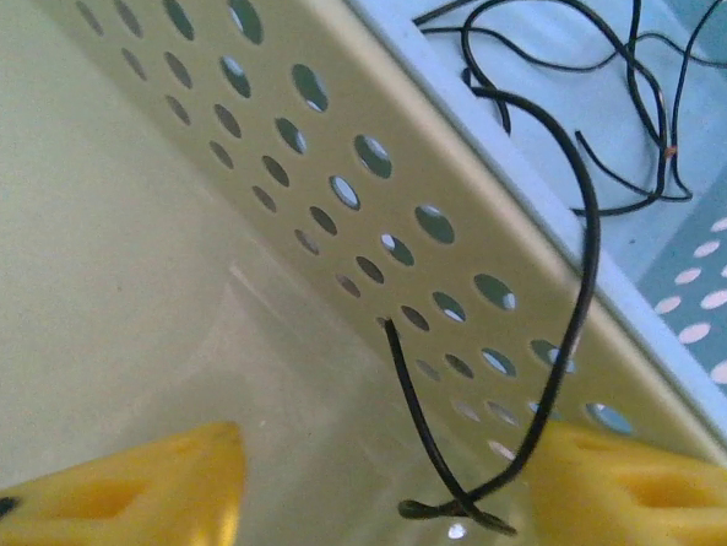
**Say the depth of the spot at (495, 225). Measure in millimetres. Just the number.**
69

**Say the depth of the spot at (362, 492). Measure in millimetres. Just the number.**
129

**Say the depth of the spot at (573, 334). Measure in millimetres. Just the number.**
66

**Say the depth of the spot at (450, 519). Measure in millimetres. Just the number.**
136

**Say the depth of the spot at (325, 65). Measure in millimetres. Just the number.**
71

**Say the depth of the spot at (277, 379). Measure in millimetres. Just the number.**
128

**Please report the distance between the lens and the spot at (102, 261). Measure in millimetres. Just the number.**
121

